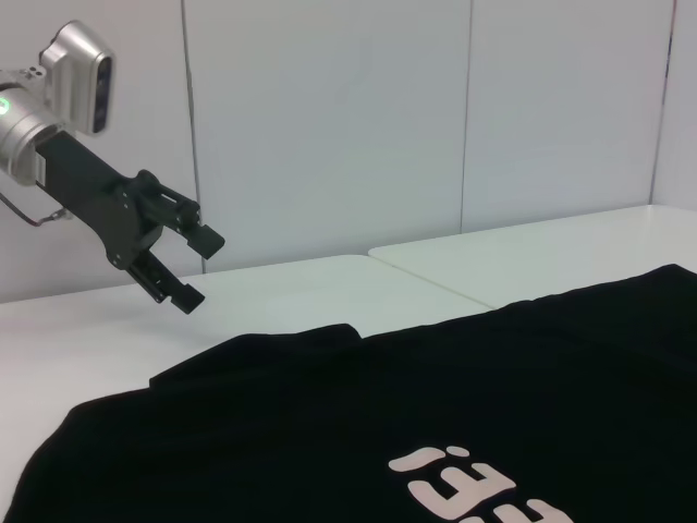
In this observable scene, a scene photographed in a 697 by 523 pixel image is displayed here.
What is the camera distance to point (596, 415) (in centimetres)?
44.3

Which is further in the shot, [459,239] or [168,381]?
[459,239]

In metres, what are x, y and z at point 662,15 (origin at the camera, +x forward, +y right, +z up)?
(1.050, 0.484, 0.390)

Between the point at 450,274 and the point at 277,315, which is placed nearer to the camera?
the point at 277,315

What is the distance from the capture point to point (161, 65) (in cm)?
72.3

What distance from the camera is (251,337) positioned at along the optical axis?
1.801 ft

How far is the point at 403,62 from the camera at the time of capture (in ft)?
2.816

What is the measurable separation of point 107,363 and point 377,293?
0.287m

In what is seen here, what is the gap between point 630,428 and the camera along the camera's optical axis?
0.427 m

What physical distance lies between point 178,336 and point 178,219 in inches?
4.75

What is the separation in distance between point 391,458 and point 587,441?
124 millimetres

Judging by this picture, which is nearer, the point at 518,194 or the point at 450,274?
the point at 450,274

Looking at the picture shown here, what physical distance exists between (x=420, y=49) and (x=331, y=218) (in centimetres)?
24.9

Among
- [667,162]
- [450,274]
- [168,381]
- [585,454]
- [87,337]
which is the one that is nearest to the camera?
[585,454]

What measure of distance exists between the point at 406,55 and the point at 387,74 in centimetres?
3.7

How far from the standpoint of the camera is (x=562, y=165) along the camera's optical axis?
1043 mm

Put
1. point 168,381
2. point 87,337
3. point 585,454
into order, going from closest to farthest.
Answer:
1. point 585,454
2. point 168,381
3. point 87,337

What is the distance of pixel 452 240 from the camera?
94.7 cm

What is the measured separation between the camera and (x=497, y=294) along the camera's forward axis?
699mm

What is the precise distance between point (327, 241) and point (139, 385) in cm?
41.9

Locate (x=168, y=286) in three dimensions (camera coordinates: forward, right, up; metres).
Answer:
(0.581, -0.165, -0.020)

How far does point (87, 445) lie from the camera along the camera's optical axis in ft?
1.321

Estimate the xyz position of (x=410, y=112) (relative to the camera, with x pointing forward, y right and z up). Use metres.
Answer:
(0.885, 0.073, 0.201)
